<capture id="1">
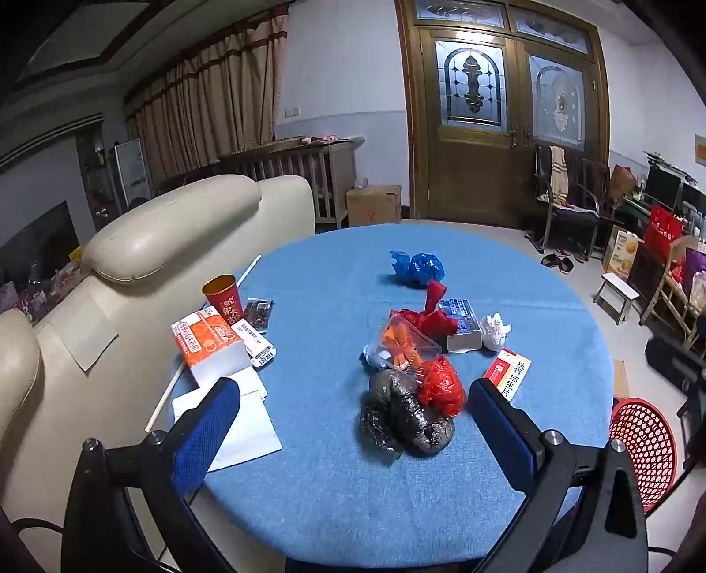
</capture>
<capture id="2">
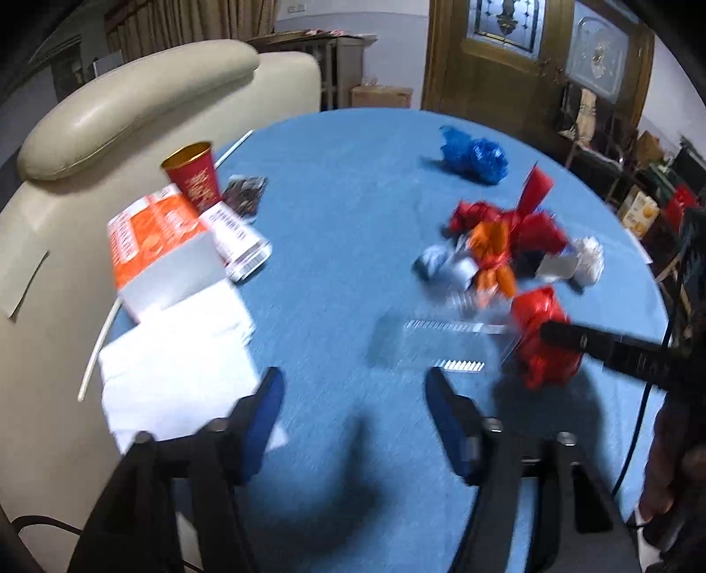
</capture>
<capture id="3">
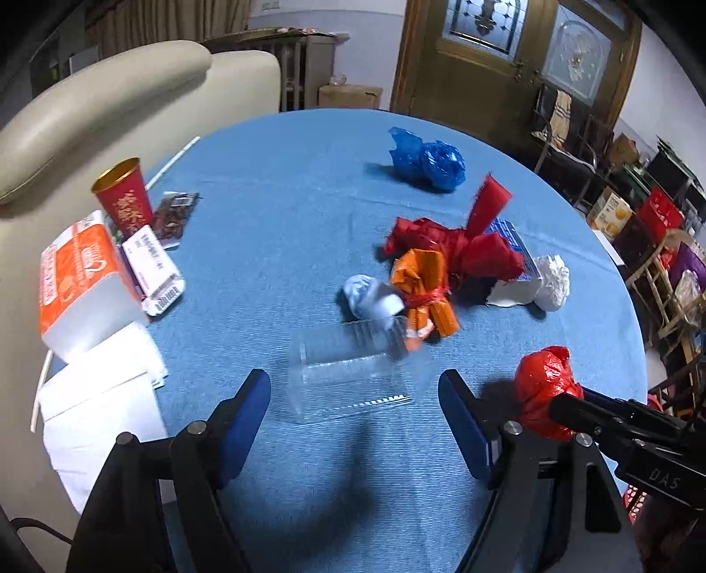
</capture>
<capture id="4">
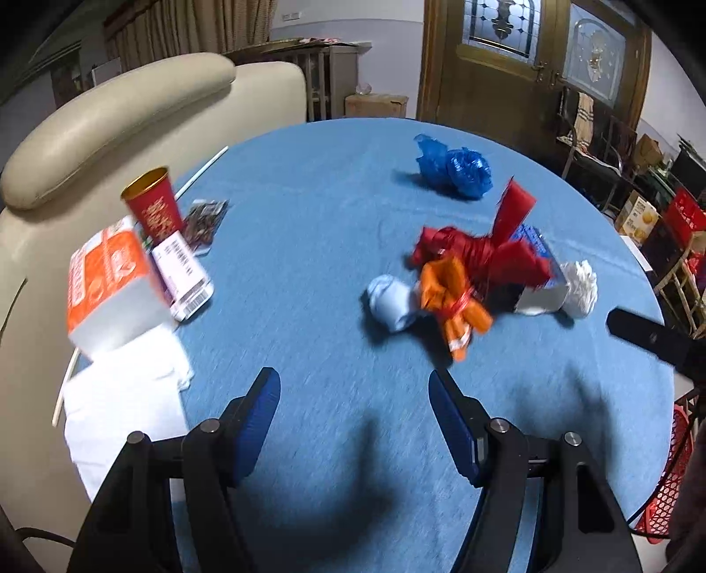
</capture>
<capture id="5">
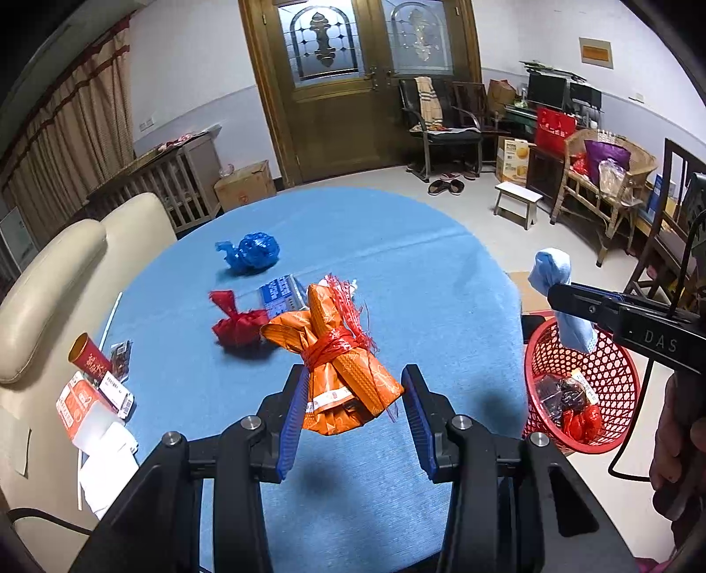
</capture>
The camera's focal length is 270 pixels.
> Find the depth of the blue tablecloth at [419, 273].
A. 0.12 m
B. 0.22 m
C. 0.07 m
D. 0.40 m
D.
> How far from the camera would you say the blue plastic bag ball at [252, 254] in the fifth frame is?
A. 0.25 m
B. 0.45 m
B.
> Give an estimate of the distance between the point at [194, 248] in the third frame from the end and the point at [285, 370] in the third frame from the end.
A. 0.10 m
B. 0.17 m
B.
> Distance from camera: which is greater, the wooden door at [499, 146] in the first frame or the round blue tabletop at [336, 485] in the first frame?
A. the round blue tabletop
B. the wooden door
B.
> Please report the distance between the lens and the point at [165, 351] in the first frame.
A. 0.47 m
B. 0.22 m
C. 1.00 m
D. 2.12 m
A.
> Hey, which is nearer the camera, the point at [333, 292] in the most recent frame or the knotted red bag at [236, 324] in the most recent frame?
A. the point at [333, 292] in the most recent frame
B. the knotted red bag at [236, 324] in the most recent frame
A.
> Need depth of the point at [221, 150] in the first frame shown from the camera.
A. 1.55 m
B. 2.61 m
B.
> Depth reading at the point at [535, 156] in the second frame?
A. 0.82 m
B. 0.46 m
B.
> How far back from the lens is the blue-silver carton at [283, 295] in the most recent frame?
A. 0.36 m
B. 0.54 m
A.
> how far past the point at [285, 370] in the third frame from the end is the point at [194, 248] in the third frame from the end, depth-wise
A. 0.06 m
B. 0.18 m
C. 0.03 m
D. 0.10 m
A.
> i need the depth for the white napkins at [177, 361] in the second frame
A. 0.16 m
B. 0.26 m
A.
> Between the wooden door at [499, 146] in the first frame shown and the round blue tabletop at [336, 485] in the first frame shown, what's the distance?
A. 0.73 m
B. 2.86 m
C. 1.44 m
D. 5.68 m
B.
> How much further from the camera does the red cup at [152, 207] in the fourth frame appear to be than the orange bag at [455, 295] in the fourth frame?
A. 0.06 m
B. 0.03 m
A.
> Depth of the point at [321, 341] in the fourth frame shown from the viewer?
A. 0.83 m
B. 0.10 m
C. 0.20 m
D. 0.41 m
C.
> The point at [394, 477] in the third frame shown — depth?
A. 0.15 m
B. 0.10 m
A.
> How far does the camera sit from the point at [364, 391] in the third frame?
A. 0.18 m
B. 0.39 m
A.
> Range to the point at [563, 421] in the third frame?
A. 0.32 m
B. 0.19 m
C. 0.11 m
C.
